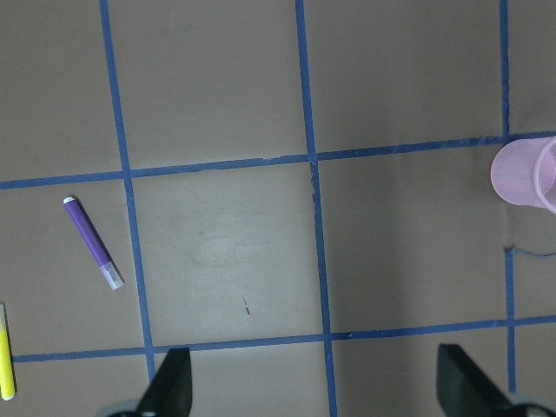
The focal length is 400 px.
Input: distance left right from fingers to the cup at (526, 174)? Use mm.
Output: Right: 244 mm
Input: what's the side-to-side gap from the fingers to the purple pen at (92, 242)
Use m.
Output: Left: 0.260 m
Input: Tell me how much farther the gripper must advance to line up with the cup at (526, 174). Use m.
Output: ~0.272 m
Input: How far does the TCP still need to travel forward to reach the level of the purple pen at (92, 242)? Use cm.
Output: ~36.3 cm
